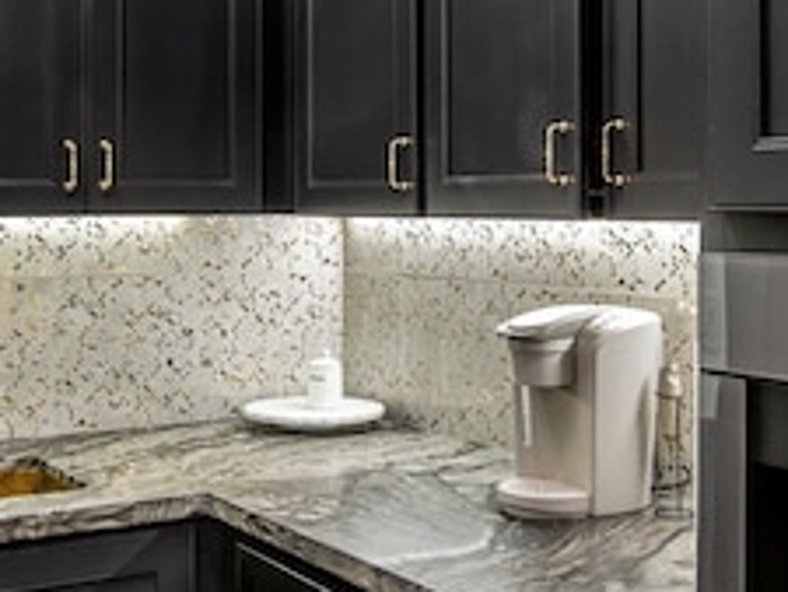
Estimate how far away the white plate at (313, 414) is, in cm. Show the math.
Edges: (240, 414), (386, 414)
True size: about 33.4 cm
Apparent size = 386 - 240 = 146 px
Focal length: about 1290 px
Distance = focal length * true size / apparent size = 1290 * 33.4 / 146 = 295.1 cm
